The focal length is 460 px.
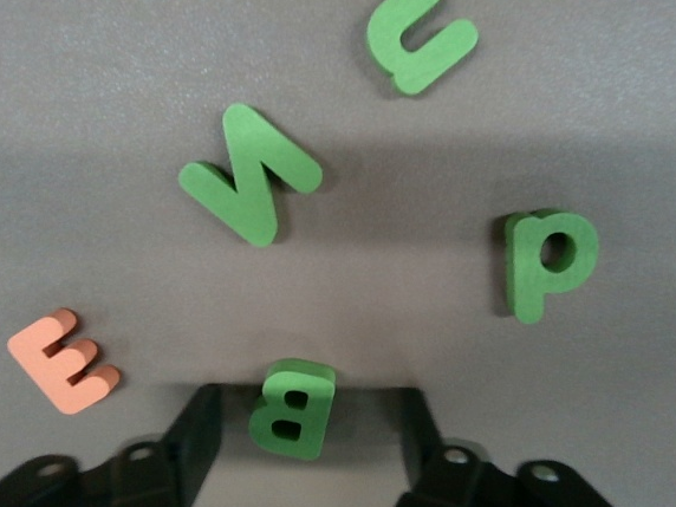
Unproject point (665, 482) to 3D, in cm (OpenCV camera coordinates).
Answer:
(11.5, 8.1, 16.0)

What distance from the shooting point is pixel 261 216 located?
0.129 metres

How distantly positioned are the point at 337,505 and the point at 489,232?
111 millimetres

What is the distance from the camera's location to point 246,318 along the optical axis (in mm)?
146

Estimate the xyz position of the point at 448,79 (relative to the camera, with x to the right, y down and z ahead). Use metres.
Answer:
(0.031, -0.048, 0.127)

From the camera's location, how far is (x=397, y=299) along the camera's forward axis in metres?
0.144

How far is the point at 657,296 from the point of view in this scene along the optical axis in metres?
0.143

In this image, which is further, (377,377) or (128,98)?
(377,377)

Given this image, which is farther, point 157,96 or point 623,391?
point 623,391

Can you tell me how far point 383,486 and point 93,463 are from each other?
0.340 feet

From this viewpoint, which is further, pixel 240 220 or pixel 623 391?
pixel 623 391

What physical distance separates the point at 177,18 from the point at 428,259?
9.8 cm

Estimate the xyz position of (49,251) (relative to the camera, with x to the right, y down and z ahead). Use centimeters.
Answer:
(-9.0, -0.1, 14.1)

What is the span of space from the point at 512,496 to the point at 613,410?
0.072 m

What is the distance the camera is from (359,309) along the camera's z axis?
14.5 centimetres

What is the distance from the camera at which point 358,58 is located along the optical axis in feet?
0.413

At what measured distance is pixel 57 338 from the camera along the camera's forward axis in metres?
0.142

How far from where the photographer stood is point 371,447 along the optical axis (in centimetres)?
15.8

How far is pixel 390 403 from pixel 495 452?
4.2 cm

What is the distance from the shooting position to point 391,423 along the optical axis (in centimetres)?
15.6

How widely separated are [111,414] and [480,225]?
13.8 centimetres
